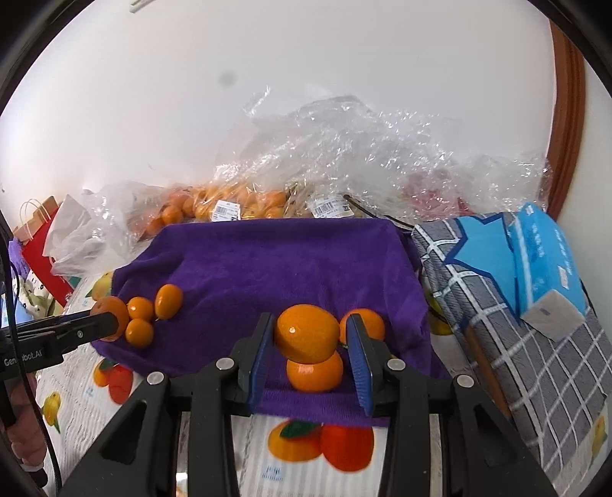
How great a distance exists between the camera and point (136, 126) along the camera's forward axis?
0.338 metres

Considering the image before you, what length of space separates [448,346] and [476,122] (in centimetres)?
37.0

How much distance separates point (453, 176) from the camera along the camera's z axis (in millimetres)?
305

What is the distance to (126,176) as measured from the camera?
1.385ft

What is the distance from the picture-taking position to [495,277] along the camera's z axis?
0.631 ft

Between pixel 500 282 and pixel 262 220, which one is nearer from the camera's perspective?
pixel 500 282

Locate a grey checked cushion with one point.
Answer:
[509, 332]

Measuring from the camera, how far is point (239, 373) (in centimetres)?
7.4

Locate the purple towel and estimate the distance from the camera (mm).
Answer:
(275,263), 283 mm

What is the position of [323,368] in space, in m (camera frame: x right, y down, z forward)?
(0.009, 0.077, 0.155)

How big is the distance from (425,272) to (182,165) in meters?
0.470

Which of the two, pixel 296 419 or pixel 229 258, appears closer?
pixel 296 419

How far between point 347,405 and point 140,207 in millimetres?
403

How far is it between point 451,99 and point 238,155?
1.257 feet

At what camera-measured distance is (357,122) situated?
0.311 m

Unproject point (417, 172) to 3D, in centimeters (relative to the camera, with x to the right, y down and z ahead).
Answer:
(16.5, -13.5, 31.9)

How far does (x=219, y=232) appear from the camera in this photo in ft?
0.999

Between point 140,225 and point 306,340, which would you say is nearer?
point 306,340

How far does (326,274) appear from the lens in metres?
0.261

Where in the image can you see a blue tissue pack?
(543, 256)

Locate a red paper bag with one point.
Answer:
(42, 252)
